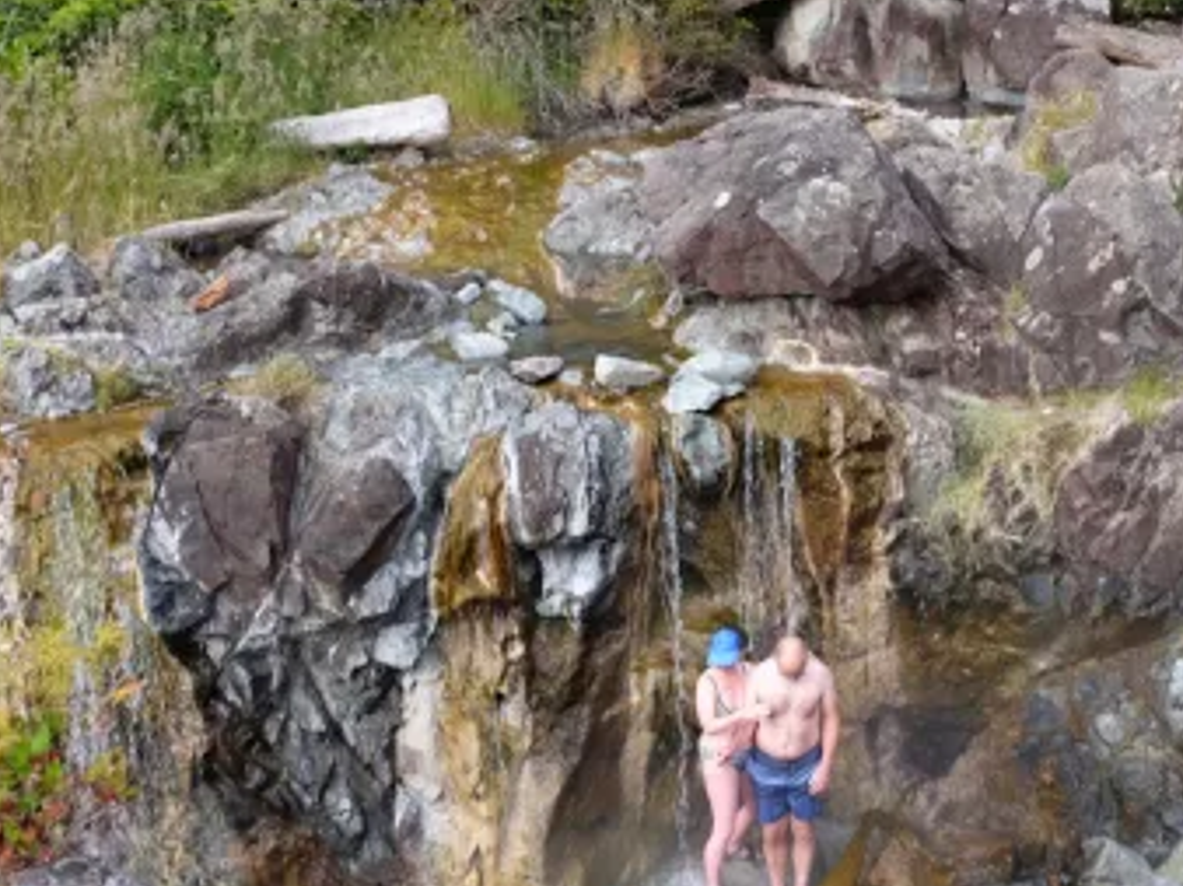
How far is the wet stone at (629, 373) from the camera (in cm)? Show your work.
Opposite edges: (593, 366), (666, 378)
Actual size: about 38.8 cm
Size in the image = sqrt((666 - 593)^2 + (378 - 366)^2) = 74 px
Focal length: about 1570 px
Distance from the camera = focal length * actual size / size in the image = 1570 * 38.8 / 74 = 823.2 cm
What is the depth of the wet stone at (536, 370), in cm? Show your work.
Opposite edges: (508, 368), (564, 368)
Actual size: about 29.5 cm
Size in the image = 564 - 508 = 56 px
Distance from the camera = focal length * actual size / size in the image = 1570 * 29.5 / 56 = 827.1 cm
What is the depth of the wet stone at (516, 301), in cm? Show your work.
Opposite edges: (486, 289), (547, 315)
Actual size: about 39.9 cm
Size in the image = sqrt((547 - 486)^2 + (315 - 289)^2) = 66 px
Distance from the camera = focal length * actual size / size in the image = 1570 * 39.9 / 66 = 949.1 cm
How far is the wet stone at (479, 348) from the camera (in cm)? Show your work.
Opposite edges: (450, 347), (510, 347)
Actual size: about 32.9 cm
Size in the image = 510 - 450 = 60 px
Distance from the camera = focal length * actual size / size in the image = 1570 * 32.9 / 60 = 860.9 cm
